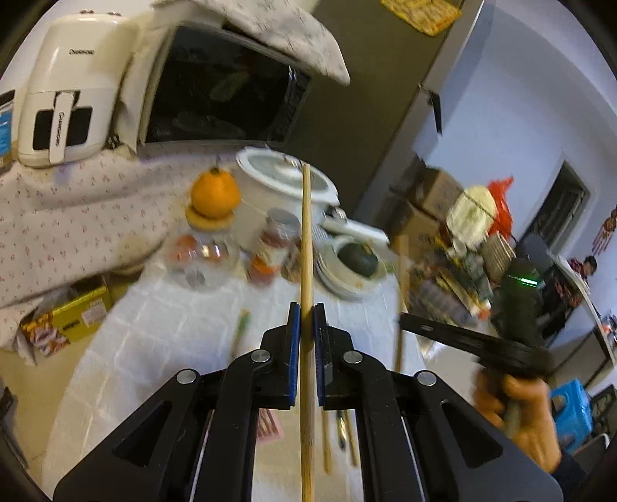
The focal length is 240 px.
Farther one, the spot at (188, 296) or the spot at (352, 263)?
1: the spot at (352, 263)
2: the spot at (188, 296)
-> 1: the spot at (352, 263)
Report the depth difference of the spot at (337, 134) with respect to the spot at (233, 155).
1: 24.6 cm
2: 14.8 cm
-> 2: 14.8 cm
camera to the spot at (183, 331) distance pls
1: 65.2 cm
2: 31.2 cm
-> 2: 31.2 cm
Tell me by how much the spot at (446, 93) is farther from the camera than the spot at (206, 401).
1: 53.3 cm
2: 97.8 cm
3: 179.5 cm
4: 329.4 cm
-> 1: 53.3 cm
